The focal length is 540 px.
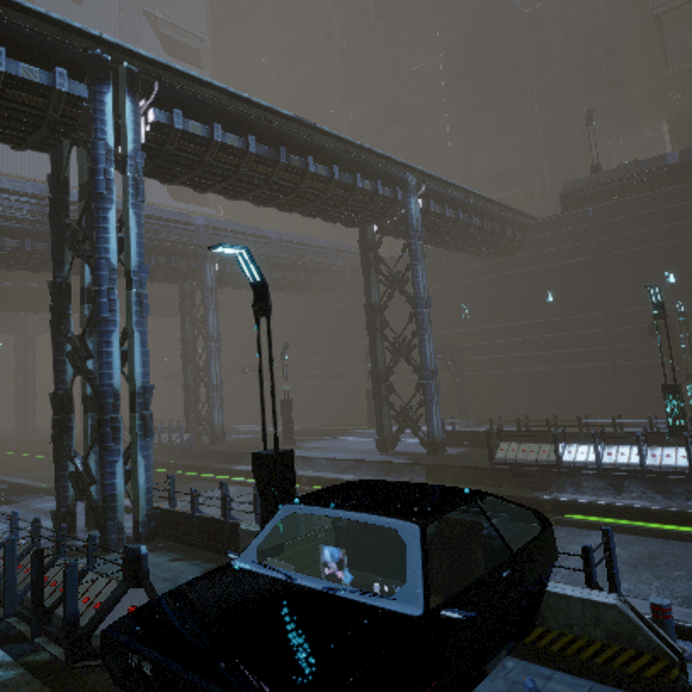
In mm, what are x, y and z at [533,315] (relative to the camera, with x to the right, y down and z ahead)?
(11193, -2007, 33586)

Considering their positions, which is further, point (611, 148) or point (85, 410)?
point (611, 148)

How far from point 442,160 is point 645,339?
101 ft

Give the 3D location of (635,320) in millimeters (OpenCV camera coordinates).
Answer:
(15299, -1509, 29938)

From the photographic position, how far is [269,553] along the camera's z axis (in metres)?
5.69

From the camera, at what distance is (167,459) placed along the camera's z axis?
30.2 metres

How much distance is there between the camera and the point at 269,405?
160 ft

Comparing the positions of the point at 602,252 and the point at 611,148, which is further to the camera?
the point at 611,148

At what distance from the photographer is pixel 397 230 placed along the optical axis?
25757mm

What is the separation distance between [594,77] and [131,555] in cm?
5393

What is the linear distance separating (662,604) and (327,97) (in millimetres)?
65939

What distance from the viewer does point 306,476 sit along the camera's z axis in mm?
22626

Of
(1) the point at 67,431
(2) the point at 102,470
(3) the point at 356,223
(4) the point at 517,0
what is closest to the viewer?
(2) the point at 102,470

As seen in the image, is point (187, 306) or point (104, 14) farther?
point (104, 14)

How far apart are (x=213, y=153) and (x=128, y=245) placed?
430cm

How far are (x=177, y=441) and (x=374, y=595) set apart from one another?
101 feet

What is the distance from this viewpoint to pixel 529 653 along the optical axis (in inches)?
278

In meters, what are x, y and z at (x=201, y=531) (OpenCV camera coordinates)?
(-3.24, 4.05, 12.21)

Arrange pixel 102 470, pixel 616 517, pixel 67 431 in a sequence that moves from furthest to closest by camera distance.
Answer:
pixel 616 517 > pixel 67 431 > pixel 102 470

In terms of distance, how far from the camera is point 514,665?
22.7ft

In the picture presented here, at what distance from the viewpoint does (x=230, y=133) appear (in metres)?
16.3

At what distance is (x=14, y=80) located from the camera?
1150cm

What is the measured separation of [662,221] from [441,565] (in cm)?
2950
